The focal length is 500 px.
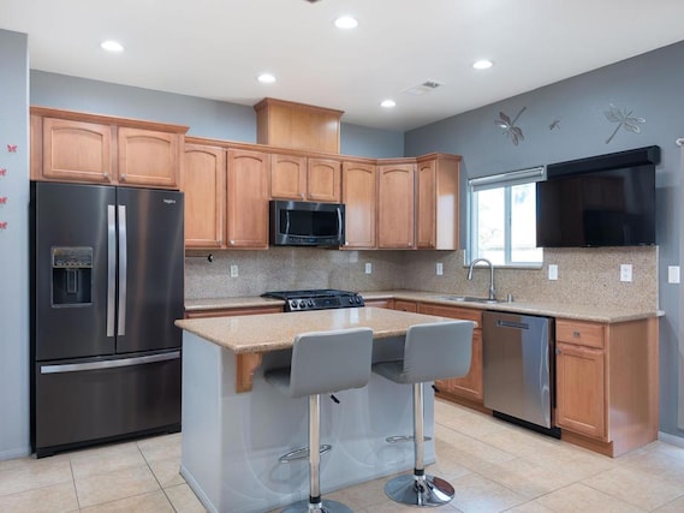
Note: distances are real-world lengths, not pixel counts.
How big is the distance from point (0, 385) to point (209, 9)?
2.61 meters

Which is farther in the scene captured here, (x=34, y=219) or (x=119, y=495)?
(x=34, y=219)

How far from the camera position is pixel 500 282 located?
14.7 feet

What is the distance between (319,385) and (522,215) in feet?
9.85

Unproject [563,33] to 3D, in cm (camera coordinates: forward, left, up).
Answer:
(311, -140, 141)

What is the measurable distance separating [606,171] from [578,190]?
24cm

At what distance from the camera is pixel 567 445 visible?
3326 mm

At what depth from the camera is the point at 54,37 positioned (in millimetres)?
3273

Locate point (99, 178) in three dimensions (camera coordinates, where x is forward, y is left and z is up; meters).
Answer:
(3.53, 1.68, 0.54)

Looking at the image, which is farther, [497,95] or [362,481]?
[497,95]

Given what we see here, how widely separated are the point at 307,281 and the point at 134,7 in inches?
113

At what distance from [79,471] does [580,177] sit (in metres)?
3.88

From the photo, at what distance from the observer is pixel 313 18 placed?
2.98 metres

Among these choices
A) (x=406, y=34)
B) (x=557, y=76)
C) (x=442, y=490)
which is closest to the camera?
(x=442, y=490)

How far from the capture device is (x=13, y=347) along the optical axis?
3.20 m

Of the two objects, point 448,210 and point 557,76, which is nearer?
point 557,76

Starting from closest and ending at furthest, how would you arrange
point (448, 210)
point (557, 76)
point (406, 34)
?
point (406, 34)
point (557, 76)
point (448, 210)

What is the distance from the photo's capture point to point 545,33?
311 cm

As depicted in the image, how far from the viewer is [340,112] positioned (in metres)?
4.92

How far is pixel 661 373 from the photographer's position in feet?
10.9

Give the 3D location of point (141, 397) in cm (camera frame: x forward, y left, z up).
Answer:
(350, 139, -97)

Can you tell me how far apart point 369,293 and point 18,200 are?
9.93ft

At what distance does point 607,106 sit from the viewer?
3644 millimetres
